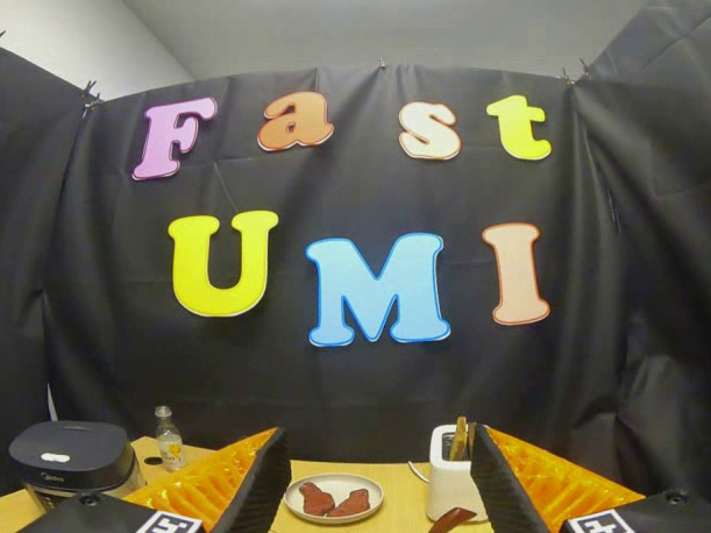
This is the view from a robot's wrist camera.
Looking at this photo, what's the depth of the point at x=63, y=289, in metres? 0.949
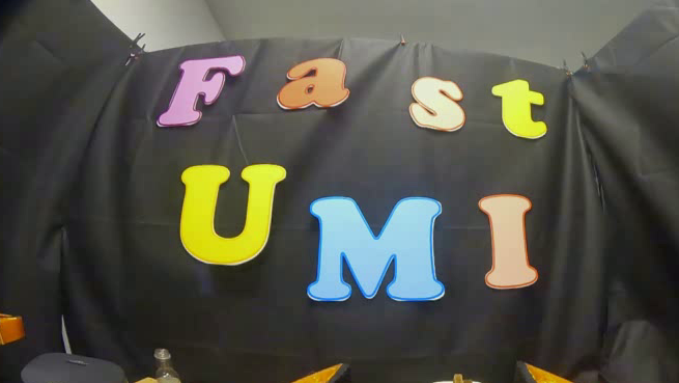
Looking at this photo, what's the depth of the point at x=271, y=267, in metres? 0.871
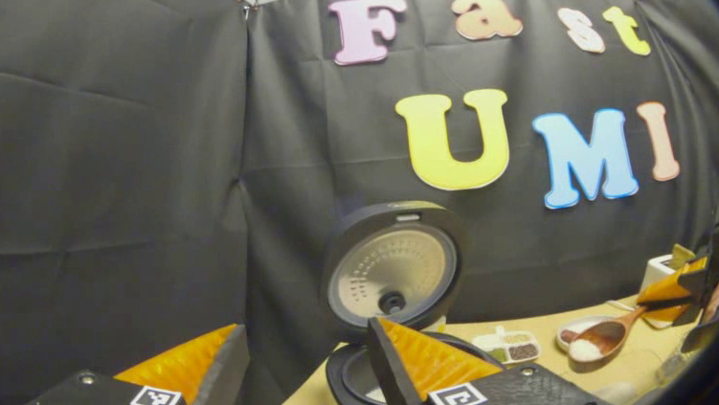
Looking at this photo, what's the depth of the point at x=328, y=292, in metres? 0.399
